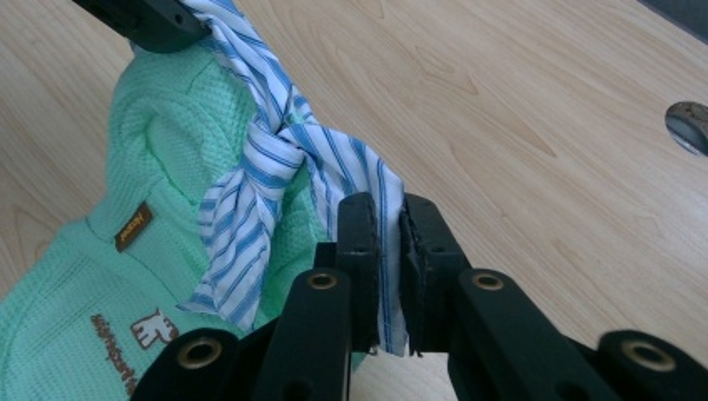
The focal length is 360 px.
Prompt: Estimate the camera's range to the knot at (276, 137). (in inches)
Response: 3.8

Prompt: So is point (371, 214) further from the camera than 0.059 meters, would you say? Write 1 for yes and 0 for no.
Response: 1

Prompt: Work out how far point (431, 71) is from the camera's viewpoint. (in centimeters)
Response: 27.4

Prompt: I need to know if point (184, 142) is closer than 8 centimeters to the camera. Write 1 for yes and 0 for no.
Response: 0

